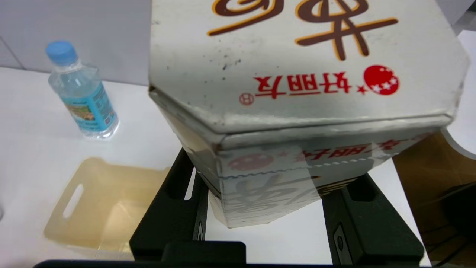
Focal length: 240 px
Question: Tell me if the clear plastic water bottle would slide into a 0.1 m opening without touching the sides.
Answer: yes

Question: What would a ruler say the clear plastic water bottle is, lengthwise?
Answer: 0.179 m

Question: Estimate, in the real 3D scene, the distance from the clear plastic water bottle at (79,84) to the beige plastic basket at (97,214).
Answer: 0.193 m

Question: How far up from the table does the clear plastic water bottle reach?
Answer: 0.176 m

